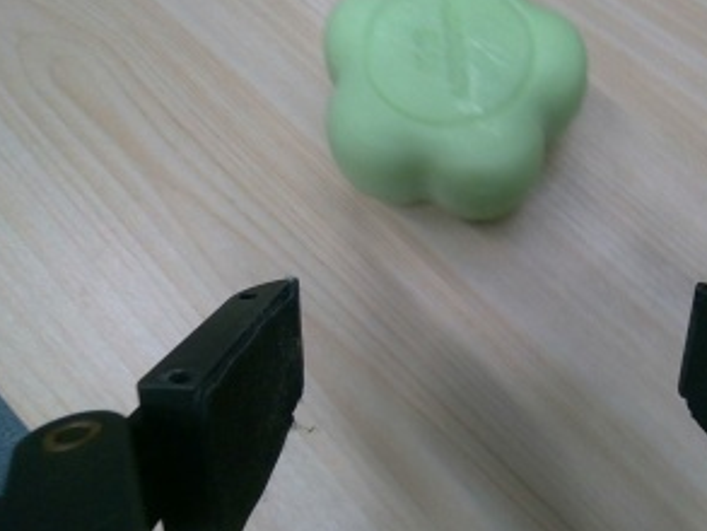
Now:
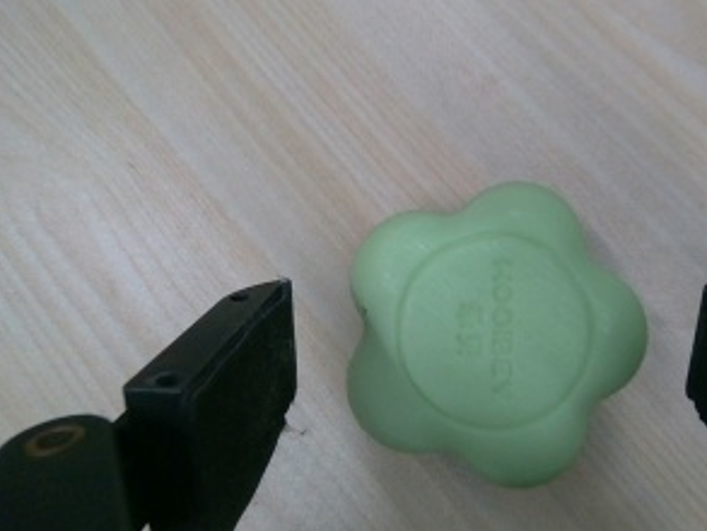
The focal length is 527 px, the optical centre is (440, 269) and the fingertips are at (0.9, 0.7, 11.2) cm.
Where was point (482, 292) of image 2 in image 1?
[435, 21]
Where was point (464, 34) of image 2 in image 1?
out of view
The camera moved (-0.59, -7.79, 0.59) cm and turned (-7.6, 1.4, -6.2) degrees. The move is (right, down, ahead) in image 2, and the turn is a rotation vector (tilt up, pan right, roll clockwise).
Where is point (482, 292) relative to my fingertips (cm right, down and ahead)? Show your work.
Match in image 1: (435, 21)
Lens distortion: small
Without the rotation = (435, 21) rotated by (7.6, -1.4, 6.2) degrees = (454, -70)
Shift in y = -70 − 292 = -362 px
Pixels from centre = -70 − 269 = -339 px
Depth = (focal length × move down − pixels from centre × move ahead) / shift = (527 × (-7.79) − (-339) × 0.59) / (-362) = (-4105.33 − (-200.01)) / (-362) = -3905.32 / (-362) = 10.8 cm
Right of the camera = (x − centre x) × depth / focal length = (482 − 440) × 10.8 / 527 = 0.9 cm
Down from the camera = (y − centre y) × depth / focal length = (292 − 269) × 10.8 / 527 = 0.5 cm
Offset = (right, down, depth) − fingertips = (0.9, 0.5, 10.8) − (0.9, 0.7, 11.2) = (0.0, -0.2, -0.4) cm
Would the fingertips close on that exact spot? yes
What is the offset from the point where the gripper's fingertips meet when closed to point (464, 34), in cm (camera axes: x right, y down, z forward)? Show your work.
Match in image 1: out of view, so can't triangulate
Depth by eye ≈ 14.8 cm
Right of the camera = (x − centre x) × depth / focal length = (464 − 440) × 14.8 / 527 = 0.7 cm
Down from the camera = (y − centre y) × depth / focal length = (34 − 269) × 14.8 / 527 = -6.6 cm
Offset = (right, down, depth) − fingertips = (0.7, -6.6, 14.8) − (0.9, 0.7, 11.2) = (-0.2, -7.3, 3.6) cm
Would the fingertips close on that exact spot? no
